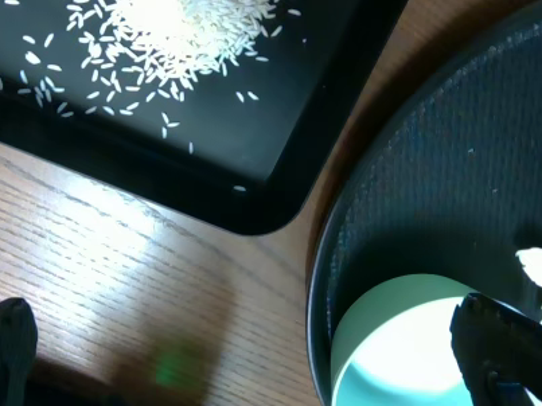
What is the projected distance from the fingertips to the light-blue cup along the approach direction?
A) 7.2 inches
B) 4.6 inches

B)

Teleop question: on the wrist feed, do I drive up or down to aim at the light-blue cup?
A) down
B) up

A)

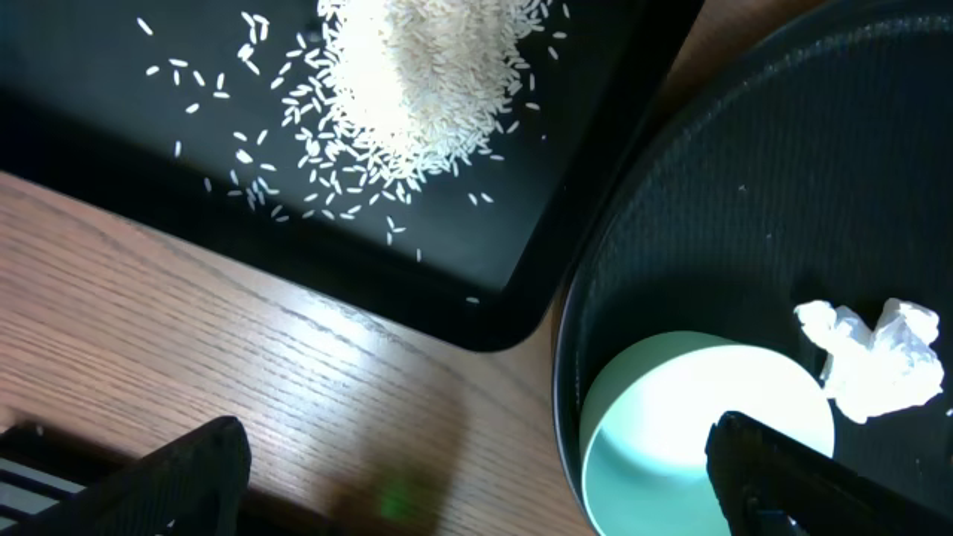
What is the projected distance from the fingertips to the light-blue cup along the approach direction?
A) 5.2 inches
B) 9.7 inches

A)

